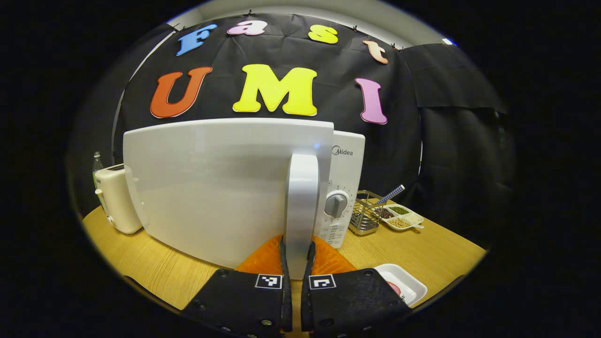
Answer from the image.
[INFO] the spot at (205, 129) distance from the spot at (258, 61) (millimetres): 632
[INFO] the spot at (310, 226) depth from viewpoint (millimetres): 97
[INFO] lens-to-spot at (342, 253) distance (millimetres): 235
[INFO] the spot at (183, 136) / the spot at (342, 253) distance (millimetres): 310
